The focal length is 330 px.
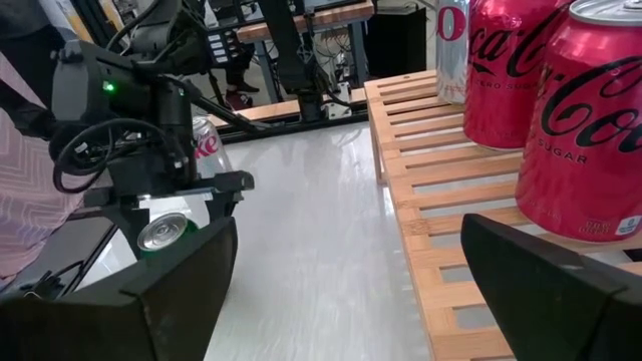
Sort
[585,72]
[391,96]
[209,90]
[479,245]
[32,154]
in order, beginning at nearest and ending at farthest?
[479,245] < [585,72] < [391,96] < [32,154] < [209,90]

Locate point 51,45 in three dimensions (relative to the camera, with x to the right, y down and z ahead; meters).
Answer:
(-2.150, -1.077, 2.570)

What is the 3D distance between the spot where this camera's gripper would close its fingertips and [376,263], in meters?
0.33

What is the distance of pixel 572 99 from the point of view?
150 millimetres

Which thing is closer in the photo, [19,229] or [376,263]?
[376,263]

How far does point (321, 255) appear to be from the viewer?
449 mm

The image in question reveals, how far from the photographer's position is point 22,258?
2.06 meters

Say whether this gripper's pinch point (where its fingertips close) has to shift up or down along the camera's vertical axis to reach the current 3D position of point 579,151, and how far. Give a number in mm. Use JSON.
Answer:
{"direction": "up", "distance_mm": 32}

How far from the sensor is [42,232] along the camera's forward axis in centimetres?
220.0

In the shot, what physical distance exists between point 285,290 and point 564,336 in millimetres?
375

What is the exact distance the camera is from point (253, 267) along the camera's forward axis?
1.493 feet

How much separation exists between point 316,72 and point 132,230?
451 millimetres

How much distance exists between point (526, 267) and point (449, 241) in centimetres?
16.0

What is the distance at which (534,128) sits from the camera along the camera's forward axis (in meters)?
0.18

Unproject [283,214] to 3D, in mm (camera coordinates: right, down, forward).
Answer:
(-61, 55, 533)

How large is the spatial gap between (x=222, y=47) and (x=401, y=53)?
149.1 centimetres

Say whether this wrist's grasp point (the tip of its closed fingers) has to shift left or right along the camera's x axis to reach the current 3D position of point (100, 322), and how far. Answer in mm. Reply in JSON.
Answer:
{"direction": "left", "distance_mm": 45}

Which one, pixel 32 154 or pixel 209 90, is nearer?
pixel 32 154

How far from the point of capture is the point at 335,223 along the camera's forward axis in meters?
0.49

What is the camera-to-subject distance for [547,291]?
0.07 m

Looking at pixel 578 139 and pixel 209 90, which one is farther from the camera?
pixel 209 90

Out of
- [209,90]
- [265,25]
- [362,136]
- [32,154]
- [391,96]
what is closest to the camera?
[391,96]

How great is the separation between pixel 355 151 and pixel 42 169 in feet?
8.62

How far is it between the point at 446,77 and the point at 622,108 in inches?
8.43

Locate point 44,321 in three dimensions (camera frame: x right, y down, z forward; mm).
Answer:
(-36, 18, 42)

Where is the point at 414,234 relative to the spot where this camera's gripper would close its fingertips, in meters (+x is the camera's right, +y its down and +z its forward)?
(0.054, 0.019, 0.114)

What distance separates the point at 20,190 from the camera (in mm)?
2123
